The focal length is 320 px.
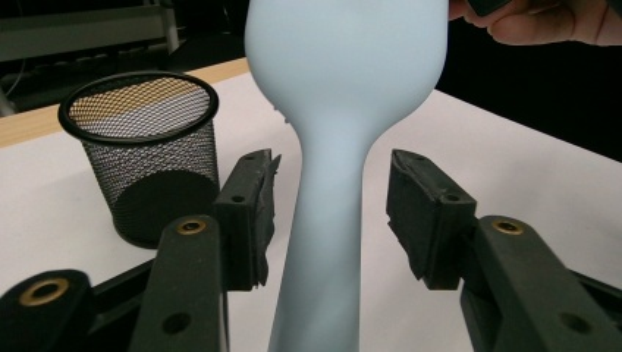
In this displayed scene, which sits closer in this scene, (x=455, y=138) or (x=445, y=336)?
(x=445, y=336)

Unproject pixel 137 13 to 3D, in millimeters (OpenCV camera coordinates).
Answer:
(-808, -756, 1468)

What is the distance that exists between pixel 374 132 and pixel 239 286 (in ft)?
0.215

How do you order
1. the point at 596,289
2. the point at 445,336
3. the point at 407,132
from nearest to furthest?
the point at 596,289
the point at 445,336
the point at 407,132

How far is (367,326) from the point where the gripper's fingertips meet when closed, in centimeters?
13.8

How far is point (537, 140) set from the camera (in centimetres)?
41.4

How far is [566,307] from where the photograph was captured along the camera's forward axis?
50mm

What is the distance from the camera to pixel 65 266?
0.701ft

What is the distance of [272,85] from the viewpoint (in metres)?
0.110

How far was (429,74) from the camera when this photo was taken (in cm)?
10.8

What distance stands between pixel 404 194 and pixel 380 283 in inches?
6.19

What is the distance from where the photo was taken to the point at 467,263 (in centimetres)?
7.6

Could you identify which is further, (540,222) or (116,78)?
(540,222)

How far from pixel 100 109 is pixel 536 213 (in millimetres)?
381

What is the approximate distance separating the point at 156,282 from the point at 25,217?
0.862ft

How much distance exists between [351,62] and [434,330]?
0.190 metres

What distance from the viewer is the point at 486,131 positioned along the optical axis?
41.8 cm

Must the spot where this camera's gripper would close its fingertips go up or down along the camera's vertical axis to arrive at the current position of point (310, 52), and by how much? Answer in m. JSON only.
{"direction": "up", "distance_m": 0.042}

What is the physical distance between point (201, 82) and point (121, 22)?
1.584m

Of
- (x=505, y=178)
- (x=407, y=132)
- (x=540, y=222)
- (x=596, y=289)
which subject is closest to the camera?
(x=596, y=289)

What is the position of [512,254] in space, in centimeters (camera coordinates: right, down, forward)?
(4.0, 1.6, 6.3)

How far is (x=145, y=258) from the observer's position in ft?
0.740

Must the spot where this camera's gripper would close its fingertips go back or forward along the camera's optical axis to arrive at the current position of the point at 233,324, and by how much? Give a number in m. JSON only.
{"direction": "forward", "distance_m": 0.087}

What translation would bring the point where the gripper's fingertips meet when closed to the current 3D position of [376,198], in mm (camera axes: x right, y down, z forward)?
(52, 19, 188)

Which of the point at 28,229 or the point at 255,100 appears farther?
the point at 255,100

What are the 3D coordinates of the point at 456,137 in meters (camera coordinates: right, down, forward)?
(0.184, -0.049, 0.400)

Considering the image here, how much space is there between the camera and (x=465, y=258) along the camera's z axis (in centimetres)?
7.7
